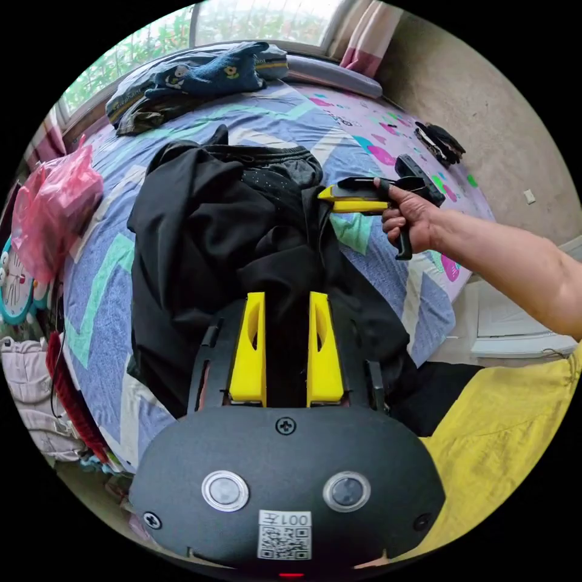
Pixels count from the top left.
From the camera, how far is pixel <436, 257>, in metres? Roughly 0.506m.
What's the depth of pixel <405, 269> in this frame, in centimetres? Roughly 38.9cm.
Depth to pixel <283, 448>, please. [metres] Roughly 0.040m.
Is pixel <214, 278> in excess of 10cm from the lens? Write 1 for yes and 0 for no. 1
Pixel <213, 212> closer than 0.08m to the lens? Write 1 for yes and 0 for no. 0
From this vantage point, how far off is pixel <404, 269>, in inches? Roughly 15.2in.
